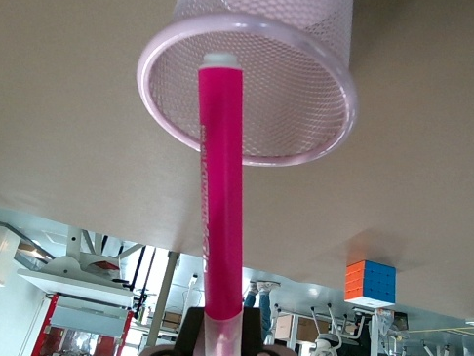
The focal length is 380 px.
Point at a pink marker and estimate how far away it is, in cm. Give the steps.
Location: (221, 202)
Edge pixels: (203, 225), (242, 225)
Size in pixels = 242 − 203 = 39 px
True size ≈ 1.3 cm
Distance = focal length × true size ÷ size in pixels = 380 × 1.3 ÷ 39 = 12.7 cm
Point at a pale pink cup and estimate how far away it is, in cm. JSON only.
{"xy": [258, 65], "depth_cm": 18.6}
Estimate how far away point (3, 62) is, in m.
0.304
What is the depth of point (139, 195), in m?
0.510
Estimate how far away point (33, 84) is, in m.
0.325
